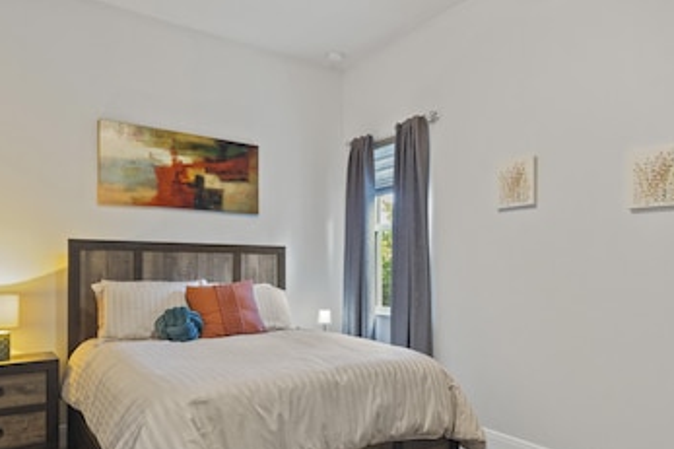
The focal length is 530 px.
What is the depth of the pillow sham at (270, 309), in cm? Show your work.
Edge pixels: (266, 283), (278, 330)
True size ≈ 34.4 cm
Apparent size = sqrt((278 - 266)^2 + (330 - 283)^2) = 49 px
Depth = focal length * true size / apparent size = 530 * 34.4 / 49 = 372.1 cm
